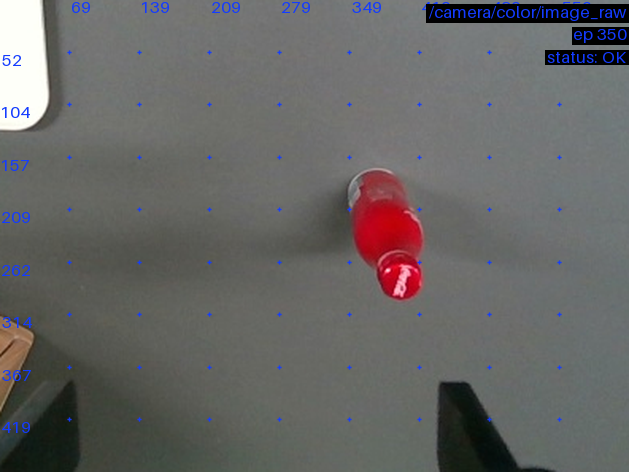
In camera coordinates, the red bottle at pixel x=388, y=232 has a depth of forty-four centimetres.
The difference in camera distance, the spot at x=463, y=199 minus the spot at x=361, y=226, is eleven centimetres.
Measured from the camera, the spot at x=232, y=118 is fifty-five centimetres away.
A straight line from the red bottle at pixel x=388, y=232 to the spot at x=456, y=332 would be twenty-three centimetres long.
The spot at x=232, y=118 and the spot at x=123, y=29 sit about twelve centimetres from each other.
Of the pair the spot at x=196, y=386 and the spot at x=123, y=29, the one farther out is the spot at x=196, y=386.
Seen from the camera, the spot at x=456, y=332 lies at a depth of sixty-three centimetres.
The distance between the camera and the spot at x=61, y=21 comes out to fifty-two centimetres.
